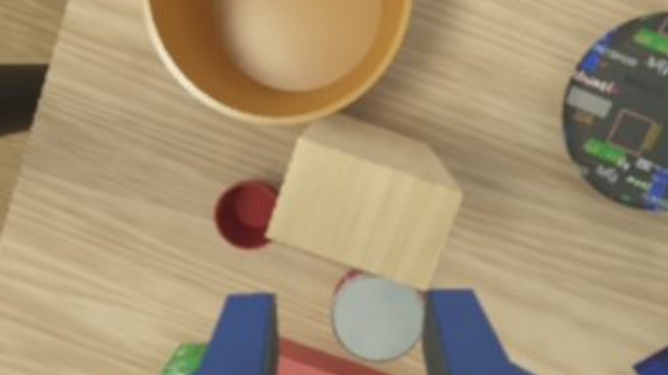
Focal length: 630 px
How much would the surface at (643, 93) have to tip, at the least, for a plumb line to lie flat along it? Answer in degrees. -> 90°
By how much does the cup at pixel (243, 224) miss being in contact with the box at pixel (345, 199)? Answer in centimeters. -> 2.3cm
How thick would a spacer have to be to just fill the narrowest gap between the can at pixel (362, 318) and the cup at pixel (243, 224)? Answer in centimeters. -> 7.5cm
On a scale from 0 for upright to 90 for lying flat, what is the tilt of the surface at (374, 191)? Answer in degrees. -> 90°
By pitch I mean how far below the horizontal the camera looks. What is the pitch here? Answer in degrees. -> 78°
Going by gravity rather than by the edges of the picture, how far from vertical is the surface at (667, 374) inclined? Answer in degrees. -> 89°
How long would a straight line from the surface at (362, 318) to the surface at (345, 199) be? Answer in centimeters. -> 23.8cm
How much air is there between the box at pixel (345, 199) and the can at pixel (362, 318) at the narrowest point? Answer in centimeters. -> 5.6cm
